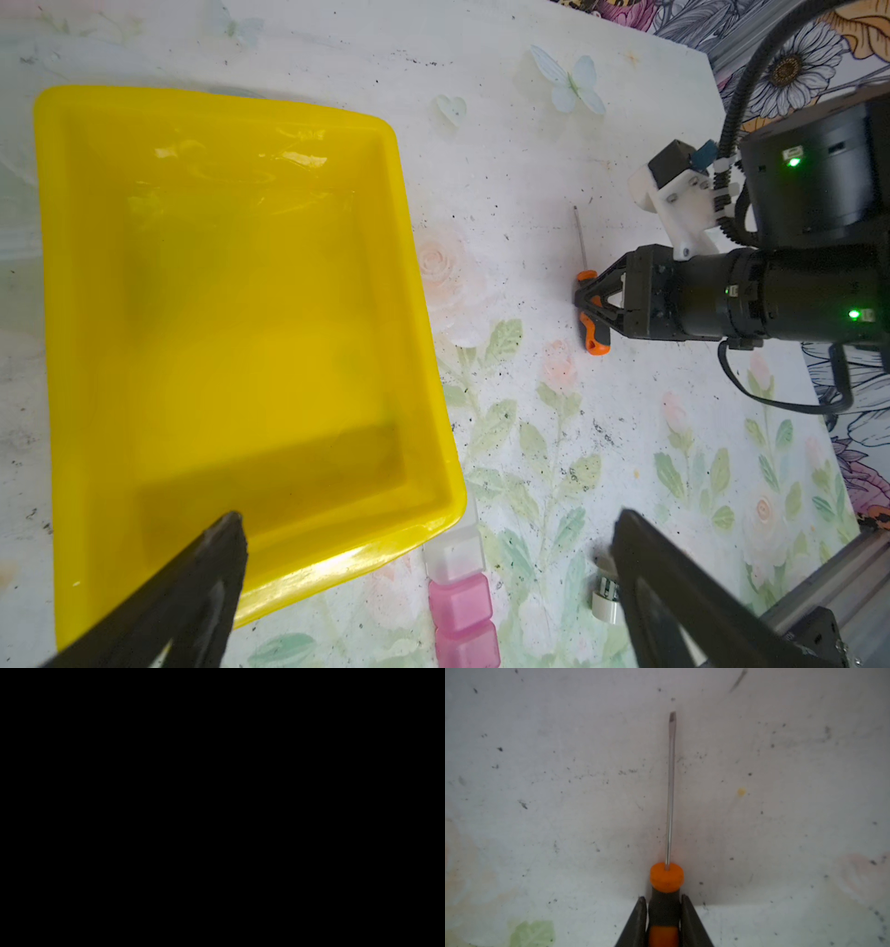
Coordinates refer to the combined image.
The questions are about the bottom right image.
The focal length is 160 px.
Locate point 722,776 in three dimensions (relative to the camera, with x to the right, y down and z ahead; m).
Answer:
(0.032, -0.019, 0.085)

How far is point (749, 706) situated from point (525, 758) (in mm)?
124

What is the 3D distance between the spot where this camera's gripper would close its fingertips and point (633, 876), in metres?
0.02

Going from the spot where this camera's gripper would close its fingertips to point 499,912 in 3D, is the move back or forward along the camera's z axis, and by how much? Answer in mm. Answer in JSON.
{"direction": "forward", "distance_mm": 19}

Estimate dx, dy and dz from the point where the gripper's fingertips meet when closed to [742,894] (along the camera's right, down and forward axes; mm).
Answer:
(51, -4, 3)

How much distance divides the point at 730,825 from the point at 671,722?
0.06m

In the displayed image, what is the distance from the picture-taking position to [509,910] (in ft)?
0.37

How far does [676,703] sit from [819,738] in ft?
0.24

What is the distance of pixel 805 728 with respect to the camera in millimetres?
77

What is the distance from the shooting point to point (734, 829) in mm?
90

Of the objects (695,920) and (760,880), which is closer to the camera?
(695,920)

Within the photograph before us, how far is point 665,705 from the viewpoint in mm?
80

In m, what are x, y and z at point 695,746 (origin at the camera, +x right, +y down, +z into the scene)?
(0.017, -0.033, 0.083)

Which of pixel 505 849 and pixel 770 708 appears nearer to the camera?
pixel 770 708

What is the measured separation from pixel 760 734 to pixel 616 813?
0.284 ft

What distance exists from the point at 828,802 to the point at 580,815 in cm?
13.9

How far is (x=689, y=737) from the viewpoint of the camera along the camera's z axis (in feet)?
0.27

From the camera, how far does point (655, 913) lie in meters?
0.08

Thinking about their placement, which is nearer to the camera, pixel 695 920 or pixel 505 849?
pixel 695 920

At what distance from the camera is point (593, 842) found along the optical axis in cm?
9.7

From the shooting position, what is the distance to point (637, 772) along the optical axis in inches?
3.44

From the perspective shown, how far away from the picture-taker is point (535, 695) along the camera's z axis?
83 mm

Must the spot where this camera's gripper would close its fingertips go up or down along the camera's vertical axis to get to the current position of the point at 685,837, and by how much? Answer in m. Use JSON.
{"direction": "up", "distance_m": 0.037}

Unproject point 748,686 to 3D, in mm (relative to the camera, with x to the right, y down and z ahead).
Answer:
(41, -58, 76)

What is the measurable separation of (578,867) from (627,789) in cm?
5.8
